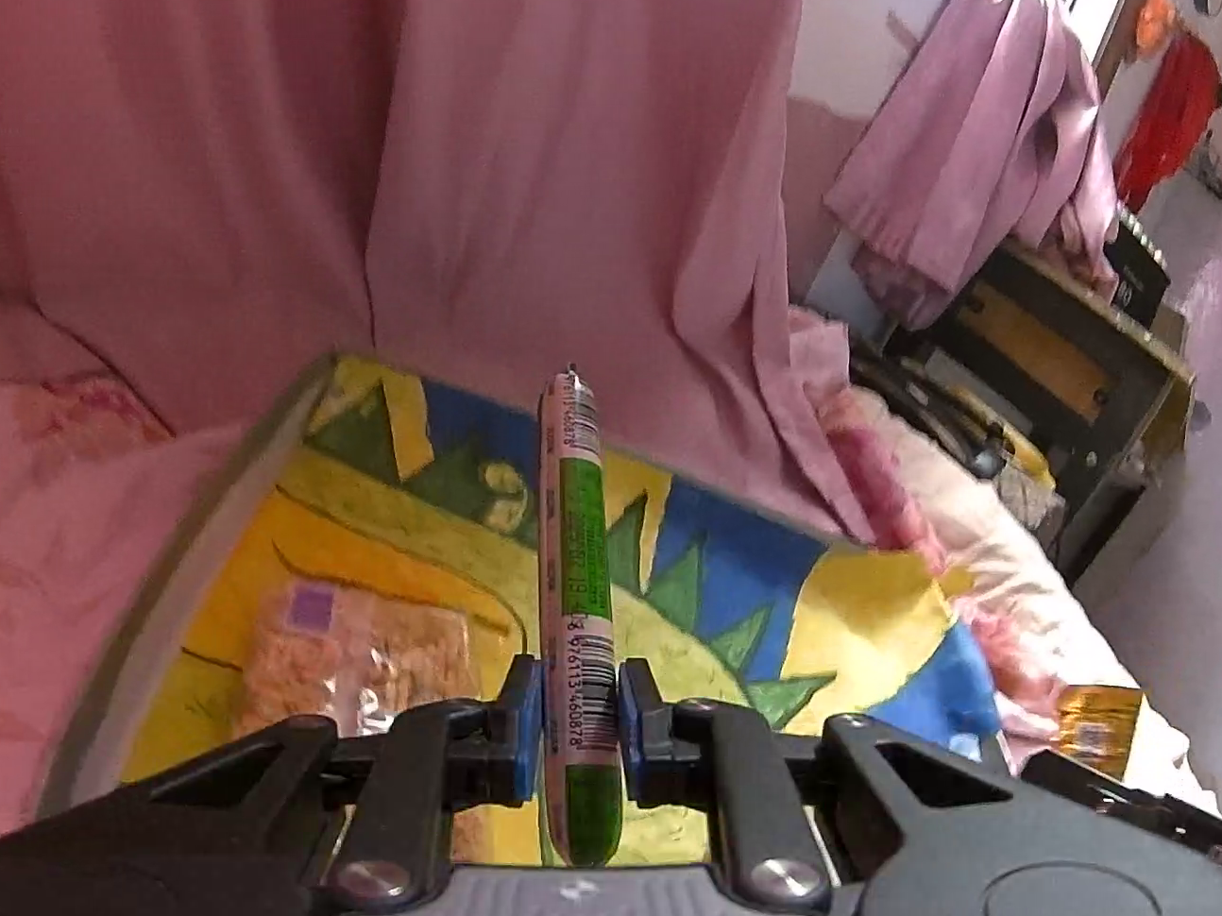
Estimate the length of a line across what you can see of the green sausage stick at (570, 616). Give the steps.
Physical size ~ 1.6 cm
Opposite edges: (539, 617), (612, 615)
Size in the image = sqrt((612 - 539)**2 + (617 - 615)**2) = 73 px
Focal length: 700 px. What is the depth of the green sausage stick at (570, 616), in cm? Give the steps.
Depth = focal length * physical size / size in the image = 700 * 1.6 / 73 = 15.3 cm
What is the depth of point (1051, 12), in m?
0.521
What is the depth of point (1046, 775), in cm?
15.8
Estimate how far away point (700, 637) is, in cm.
30.6
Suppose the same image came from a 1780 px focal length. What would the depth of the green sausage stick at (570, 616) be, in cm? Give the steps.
Depth = focal length * physical size / size in the image = 1780 * 1.6 / 73 = 39.0 cm
